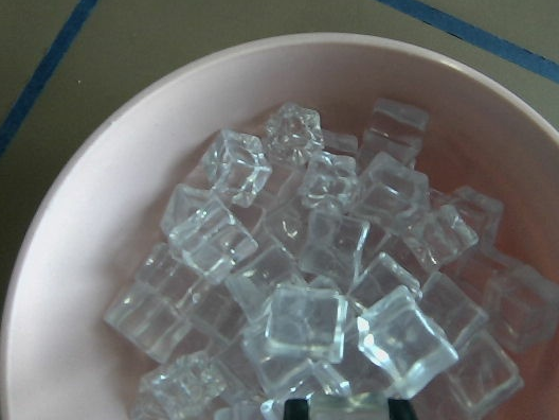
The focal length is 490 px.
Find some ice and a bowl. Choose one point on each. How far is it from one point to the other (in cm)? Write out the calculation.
Ice: pixel (402, 340), depth ≈ 18.0 cm
Bowl: pixel (66, 367), depth ≈ 17.6 cm
Difference in the image plane ≈ 12.2 cm
Depth difference = 18.0 − 17.6 = 0.4 cm
Distance = √(difference in the image plane² + depth difference²) = √(12.2² + 0.4²) = 12.2 cm
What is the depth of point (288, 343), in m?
0.18
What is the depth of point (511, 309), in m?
0.19
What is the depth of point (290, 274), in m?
0.19
